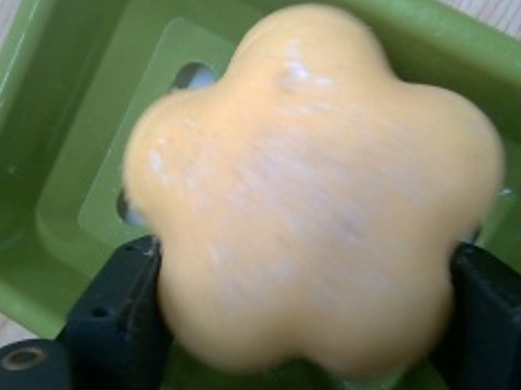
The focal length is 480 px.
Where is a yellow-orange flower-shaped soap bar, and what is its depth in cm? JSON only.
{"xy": [315, 185], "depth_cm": 7.3}
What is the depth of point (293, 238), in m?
0.073
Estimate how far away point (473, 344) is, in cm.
7.8
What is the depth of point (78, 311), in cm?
7.1
